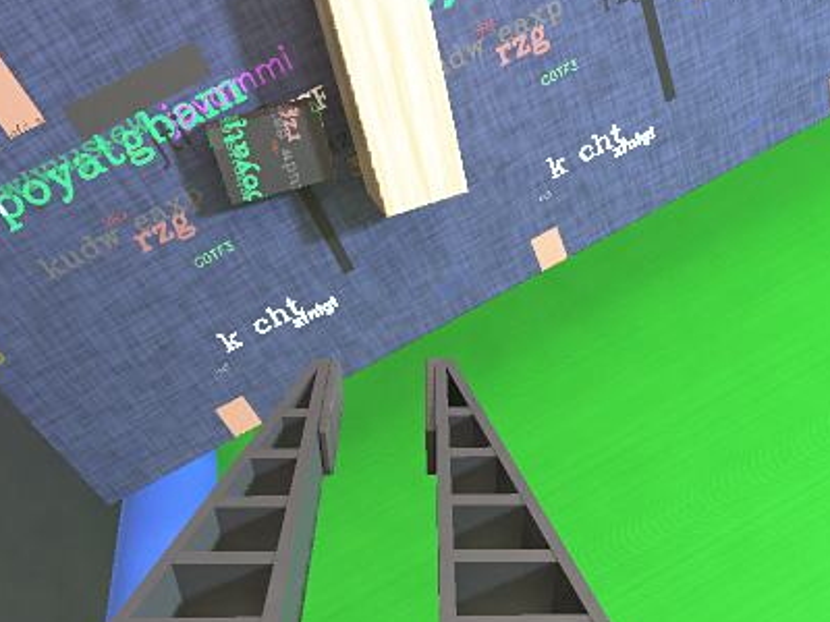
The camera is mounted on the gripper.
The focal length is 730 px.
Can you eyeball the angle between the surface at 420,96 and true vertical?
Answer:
90 degrees
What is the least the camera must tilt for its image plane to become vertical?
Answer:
61 degrees
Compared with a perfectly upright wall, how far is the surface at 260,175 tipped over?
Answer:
90 degrees
